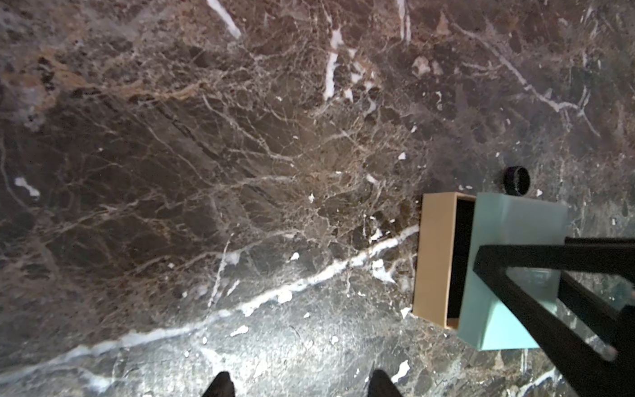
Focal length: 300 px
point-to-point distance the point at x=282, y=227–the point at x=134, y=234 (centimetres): 6.9
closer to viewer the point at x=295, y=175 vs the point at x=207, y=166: point at x=207, y=166
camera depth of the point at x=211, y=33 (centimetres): 14.4
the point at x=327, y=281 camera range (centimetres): 17.2
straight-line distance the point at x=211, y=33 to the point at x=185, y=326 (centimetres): 12.9
